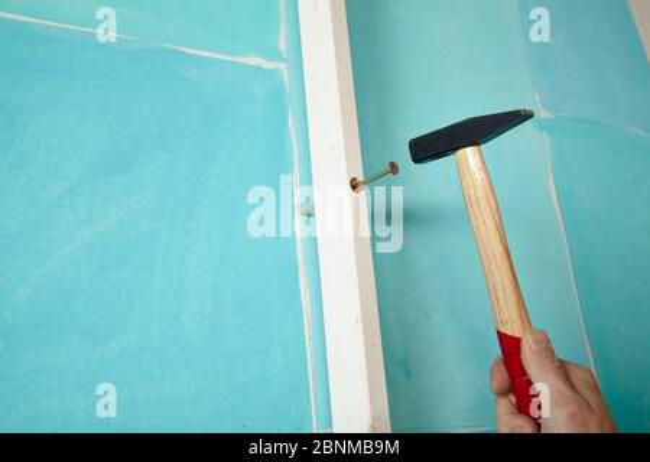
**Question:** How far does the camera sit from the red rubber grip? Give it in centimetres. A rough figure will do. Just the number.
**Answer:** 63

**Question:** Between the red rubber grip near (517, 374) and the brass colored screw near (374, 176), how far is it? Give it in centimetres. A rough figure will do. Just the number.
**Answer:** 21

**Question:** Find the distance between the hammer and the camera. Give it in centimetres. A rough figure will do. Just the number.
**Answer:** 64

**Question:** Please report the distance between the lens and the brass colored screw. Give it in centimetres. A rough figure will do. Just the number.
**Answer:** 68

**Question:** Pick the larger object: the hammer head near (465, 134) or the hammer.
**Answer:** hammer

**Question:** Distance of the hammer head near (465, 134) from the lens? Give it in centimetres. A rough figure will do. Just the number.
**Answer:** 66

